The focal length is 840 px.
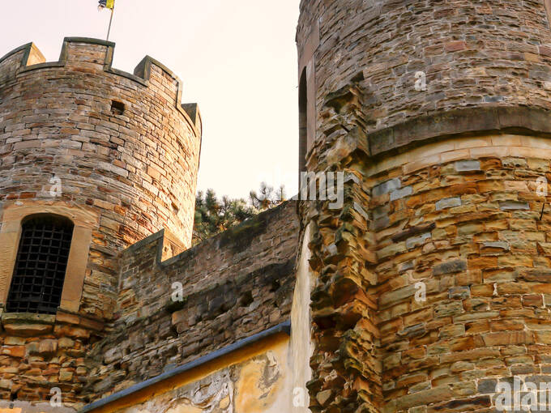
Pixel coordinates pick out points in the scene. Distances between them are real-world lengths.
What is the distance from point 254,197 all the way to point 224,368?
1387 centimetres

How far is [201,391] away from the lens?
9133 mm

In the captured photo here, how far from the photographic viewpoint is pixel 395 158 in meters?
7.90

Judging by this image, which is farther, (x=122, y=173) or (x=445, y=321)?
(x=122, y=173)

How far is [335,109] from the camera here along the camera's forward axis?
27.9ft

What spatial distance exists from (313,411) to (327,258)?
52.3 inches

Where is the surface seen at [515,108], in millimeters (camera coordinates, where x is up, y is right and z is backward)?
(906, 2229, -7746)

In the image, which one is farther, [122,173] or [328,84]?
[122,173]

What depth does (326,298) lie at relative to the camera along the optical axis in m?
7.07

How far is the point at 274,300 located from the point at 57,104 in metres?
5.78

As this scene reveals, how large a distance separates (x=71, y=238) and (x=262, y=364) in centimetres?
444

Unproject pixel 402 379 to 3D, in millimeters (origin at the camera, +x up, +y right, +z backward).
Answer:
(-1381, 1012, -6643)

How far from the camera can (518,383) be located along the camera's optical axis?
6180 mm

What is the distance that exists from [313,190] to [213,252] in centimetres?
282

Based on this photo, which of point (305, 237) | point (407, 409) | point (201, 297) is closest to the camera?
point (407, 409)

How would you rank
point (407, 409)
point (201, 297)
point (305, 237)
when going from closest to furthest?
point (407, 409) → point (305, 237) → point (201, 297)

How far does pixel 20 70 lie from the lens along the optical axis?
13883mm

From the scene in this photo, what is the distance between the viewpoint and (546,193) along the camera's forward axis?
287 inches

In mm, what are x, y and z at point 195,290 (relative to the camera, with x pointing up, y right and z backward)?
(-1061, -1007, -10614)

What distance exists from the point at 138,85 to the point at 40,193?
2.85 meters

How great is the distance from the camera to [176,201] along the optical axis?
13746mm

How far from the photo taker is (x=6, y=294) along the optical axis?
1129cm

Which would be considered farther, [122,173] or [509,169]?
[122,173]
